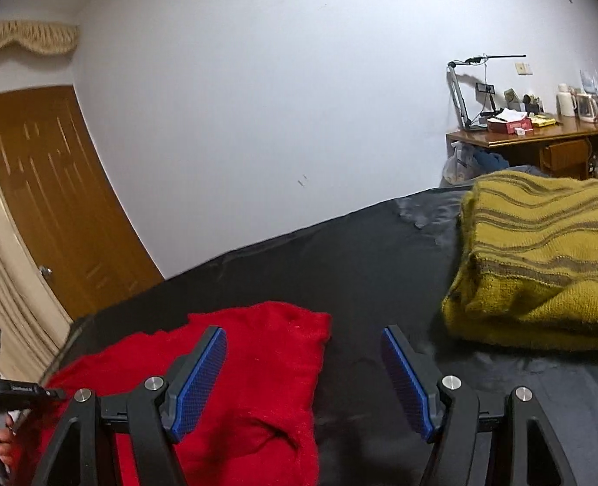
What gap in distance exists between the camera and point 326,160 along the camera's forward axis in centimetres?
152.4

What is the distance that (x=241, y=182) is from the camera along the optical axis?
1.627 meters

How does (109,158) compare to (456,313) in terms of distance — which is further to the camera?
(109,158)

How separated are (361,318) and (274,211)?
1.475m

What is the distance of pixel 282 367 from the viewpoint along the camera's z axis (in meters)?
0.201

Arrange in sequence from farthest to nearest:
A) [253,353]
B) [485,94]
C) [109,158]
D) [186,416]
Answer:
[109,158] → [485,94] → [253,353] → [186,416]

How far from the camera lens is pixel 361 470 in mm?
124

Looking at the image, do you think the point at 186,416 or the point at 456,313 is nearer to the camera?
the point at 186,416

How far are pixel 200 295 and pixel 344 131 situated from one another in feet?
4.322

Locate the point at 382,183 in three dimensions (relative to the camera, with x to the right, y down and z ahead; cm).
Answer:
(50.1, -36.5, 155.1)

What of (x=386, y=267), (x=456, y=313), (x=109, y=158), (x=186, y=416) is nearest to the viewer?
(x=186, y=416)

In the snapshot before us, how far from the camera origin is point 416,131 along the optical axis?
1.395 m

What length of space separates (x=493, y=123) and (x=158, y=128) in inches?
80.44

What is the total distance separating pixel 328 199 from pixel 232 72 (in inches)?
39.22

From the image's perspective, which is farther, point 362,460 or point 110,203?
point 110,203

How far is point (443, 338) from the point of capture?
190 mm

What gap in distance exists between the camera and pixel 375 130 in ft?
4.668

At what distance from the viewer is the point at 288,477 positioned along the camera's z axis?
12.5 centimetres

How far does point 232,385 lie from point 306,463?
0.109 metres

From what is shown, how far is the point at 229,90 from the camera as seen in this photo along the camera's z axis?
4.553ft

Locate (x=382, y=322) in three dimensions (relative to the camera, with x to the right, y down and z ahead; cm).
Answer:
(7.8, 7.4, 23.5)

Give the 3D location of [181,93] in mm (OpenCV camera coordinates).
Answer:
(-747, -960, 1407)

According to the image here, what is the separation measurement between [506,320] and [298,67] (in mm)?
1577
